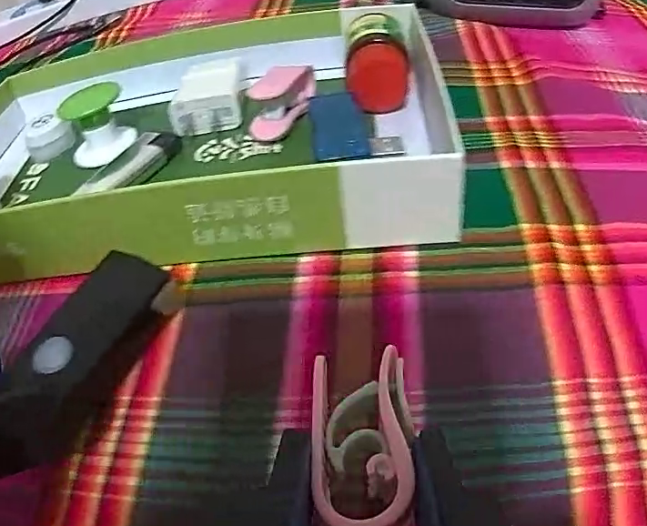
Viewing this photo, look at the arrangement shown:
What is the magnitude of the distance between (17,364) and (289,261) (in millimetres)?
94

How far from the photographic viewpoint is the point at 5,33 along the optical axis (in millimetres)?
474

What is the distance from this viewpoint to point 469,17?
31.9 cm

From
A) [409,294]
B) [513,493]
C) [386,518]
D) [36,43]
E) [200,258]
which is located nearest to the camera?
[386,518]

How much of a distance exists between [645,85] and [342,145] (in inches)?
7.09

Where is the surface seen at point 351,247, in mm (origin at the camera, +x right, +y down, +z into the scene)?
(9, -5, 185)

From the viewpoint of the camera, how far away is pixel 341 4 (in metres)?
0.380

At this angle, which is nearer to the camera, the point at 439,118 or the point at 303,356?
the point at 303,356

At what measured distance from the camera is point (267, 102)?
225 mm

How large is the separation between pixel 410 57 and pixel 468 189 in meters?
0.094

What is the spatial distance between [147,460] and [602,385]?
0.415 ft

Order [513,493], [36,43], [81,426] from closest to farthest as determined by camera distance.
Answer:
[513,493]
[81,426]
[36,43]

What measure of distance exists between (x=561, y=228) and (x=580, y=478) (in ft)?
0.302

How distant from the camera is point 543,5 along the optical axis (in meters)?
0.296

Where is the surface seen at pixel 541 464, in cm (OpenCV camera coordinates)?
(5.4, 4.9, 12.4)

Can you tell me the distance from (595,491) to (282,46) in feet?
0.821

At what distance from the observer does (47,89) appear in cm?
29.3

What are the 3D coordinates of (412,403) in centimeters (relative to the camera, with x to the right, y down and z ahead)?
(2.3, 3.7, 14.3)

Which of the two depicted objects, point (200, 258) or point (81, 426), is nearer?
point (81, 426)

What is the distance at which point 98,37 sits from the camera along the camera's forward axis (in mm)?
415

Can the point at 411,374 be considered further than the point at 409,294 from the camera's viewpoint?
No

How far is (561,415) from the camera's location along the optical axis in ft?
0.435

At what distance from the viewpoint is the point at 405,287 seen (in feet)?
0.566
